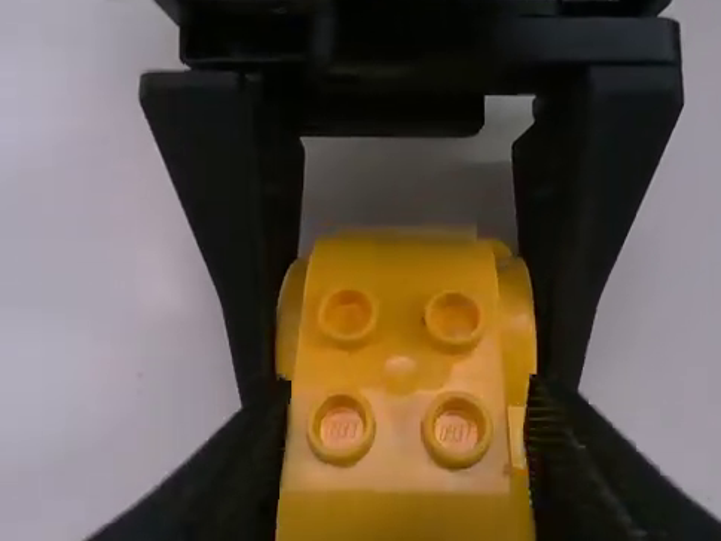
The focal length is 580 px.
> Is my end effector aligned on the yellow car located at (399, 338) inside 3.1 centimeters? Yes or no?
yes
